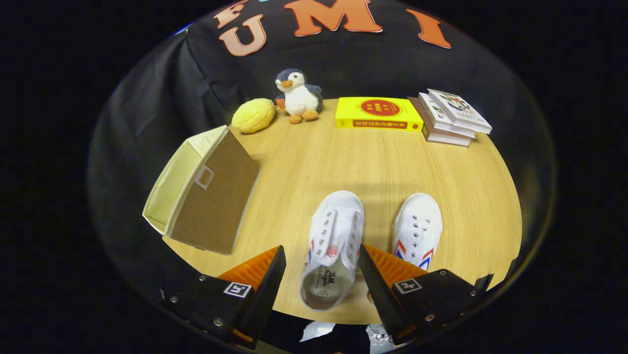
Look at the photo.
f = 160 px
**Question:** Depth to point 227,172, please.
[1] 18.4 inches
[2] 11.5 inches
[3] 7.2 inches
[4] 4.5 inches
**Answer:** [2] 11.5 inches

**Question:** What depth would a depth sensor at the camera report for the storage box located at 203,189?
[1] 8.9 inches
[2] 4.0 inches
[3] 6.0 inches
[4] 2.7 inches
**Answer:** [1] 8.9 inches

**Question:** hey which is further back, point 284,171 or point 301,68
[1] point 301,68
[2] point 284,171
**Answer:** [1] point 301,68

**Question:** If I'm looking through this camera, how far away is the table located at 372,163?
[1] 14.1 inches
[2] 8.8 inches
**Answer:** [1] 14.1 inches

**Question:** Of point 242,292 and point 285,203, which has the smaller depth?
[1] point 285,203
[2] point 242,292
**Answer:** [2] point 242,292

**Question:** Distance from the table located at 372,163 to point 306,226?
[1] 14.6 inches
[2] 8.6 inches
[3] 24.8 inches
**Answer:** [2] 8.6 inches

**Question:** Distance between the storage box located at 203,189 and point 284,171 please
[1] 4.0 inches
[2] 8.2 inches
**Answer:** [2] 8.2 inches

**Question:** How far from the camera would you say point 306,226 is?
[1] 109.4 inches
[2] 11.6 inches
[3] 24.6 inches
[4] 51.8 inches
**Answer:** [2] 11.6 inches

